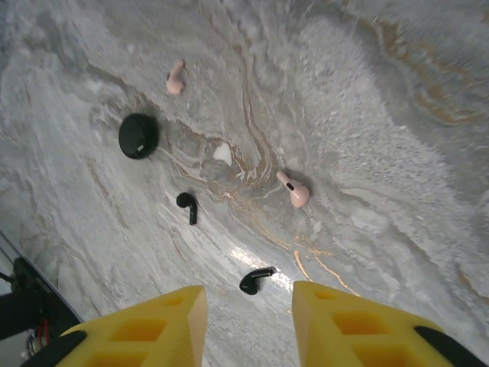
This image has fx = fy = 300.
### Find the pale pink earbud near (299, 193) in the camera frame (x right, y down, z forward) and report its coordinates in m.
(0.040, 0.007, 0.220)

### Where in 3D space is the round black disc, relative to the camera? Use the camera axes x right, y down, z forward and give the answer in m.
(-0.109, -0.054, 0.303)

